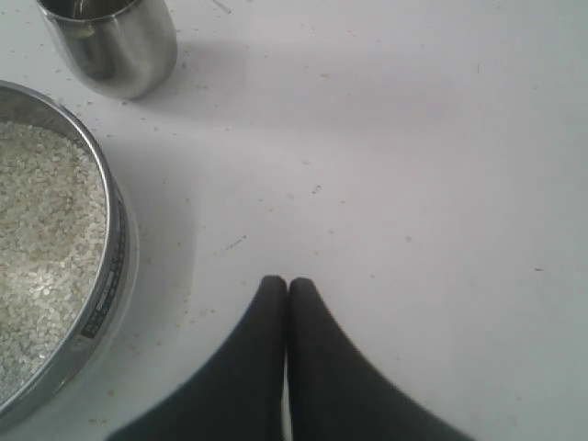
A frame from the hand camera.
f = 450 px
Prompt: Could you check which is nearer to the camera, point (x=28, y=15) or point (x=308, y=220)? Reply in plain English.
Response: Depth-wise, of point (x=28, y=15) and point (x=308, y=220), the nearer is point (x=308, y=220).

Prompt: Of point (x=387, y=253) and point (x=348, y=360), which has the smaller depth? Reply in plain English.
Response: In the depth comparison of point (x=387, y=253) and point (x=348, y=360), the closer one is point (x=348, y=360).

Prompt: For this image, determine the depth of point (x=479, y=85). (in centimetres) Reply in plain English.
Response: The camera is separated from point (x=479, y=85) by 32 cm.

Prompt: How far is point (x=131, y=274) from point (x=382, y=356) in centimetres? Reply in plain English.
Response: The distance separating point (x=131, y=274) and point (x=382, y=356) is roughly 15 cm.

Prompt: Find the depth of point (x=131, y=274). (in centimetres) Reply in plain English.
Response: From the lens, point (x=131, y=274) is about 26 cm away.

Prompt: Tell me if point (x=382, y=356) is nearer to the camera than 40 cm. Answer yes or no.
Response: Yes.

